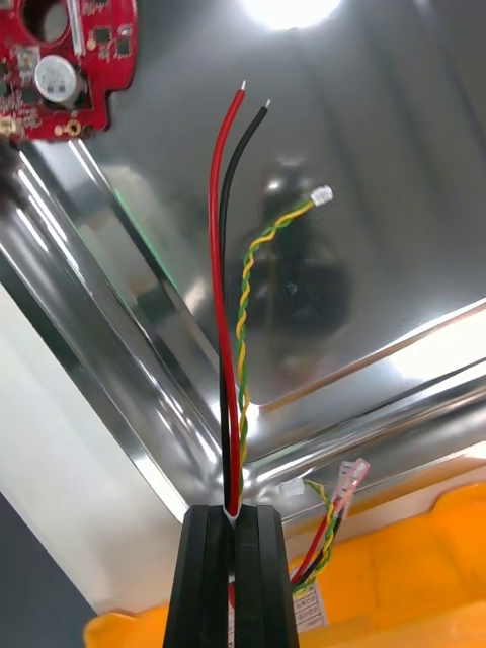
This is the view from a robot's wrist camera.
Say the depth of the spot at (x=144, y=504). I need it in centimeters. Roughly 24.1 centimeters from the viewpoint.
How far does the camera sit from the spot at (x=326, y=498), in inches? Its depth is about 7.4 inches.
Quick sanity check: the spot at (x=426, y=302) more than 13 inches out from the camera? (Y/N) N
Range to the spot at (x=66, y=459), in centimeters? About 23.8 centimeters from the camera.
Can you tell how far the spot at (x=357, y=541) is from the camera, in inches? Around 8.8 inches.
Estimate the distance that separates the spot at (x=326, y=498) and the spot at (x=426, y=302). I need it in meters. Roughly 0.103 meters.
